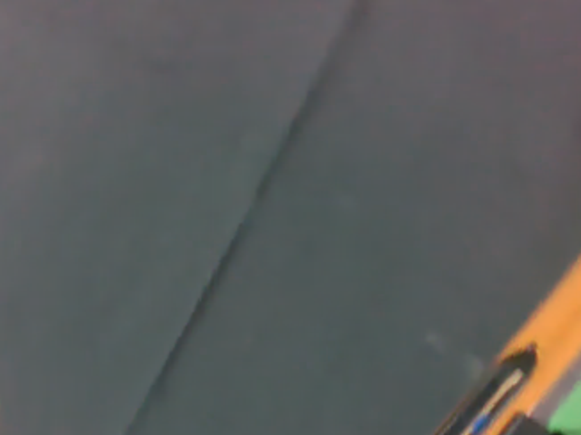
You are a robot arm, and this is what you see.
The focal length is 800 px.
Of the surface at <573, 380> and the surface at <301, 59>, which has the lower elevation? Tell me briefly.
The one that's lower is the surface at <301, 59>.

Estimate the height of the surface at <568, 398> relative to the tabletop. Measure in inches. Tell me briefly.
The surface at <568, 398> is 2.8 inches above the tabletop.

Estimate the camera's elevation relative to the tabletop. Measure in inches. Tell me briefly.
The lens's height over the tabletop is 16.2 inches.

